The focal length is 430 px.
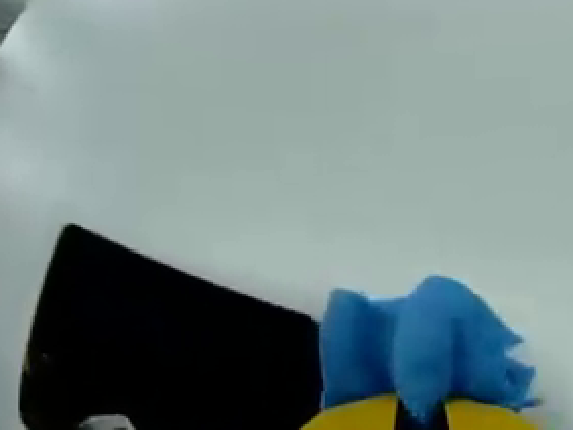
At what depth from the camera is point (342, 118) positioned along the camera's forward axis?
231 mm

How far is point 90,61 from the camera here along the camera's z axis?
0.39 m

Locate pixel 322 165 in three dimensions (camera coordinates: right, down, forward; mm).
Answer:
(19, -26, 225)

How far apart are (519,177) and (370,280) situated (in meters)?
0.09

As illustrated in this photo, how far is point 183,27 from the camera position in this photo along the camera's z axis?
13.11 inches

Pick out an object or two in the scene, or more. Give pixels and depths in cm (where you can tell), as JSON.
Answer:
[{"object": "mirror", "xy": [163, 360]}, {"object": "cloth", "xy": [421, 343], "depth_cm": 10.5}]

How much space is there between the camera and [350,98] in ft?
0.77

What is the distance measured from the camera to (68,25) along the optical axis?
46.3 cm

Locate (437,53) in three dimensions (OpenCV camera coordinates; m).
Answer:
(0.083, -0.094, 0.222)

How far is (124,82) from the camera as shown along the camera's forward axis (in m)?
0.34

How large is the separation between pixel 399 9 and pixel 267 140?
12.0 cm

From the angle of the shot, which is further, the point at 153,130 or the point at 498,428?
the point at 153,130

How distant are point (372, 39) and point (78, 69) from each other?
1.030 feet

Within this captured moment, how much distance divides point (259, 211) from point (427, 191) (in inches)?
3.53

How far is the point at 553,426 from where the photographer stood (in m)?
0.14

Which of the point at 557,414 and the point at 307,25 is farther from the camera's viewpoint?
the point at 307,25

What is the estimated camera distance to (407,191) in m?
0.20

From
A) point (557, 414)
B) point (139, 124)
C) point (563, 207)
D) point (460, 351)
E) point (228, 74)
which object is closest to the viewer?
point (460, 351)
